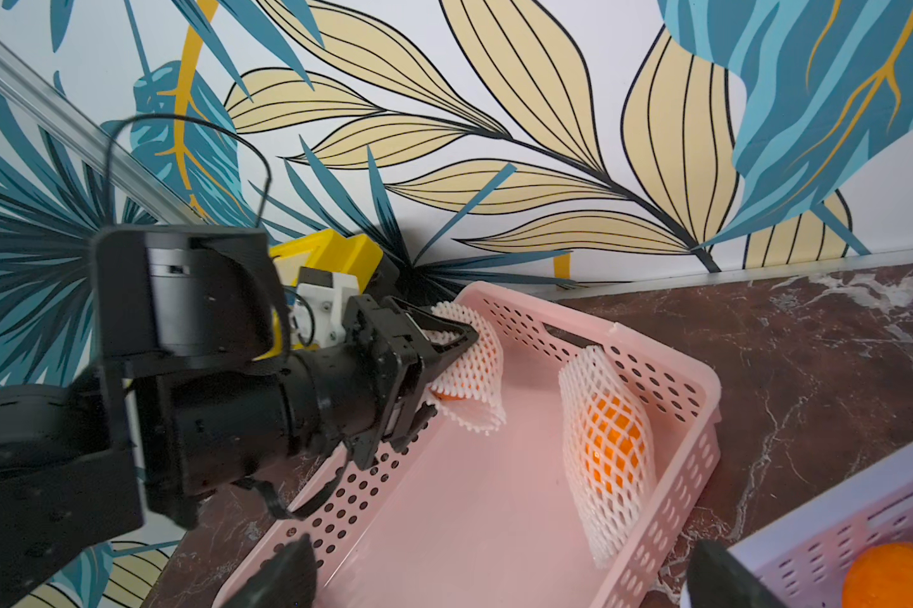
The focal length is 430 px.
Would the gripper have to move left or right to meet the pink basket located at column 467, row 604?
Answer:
Left, I think.
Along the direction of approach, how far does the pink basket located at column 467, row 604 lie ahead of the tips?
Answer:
138 millimetres or so.
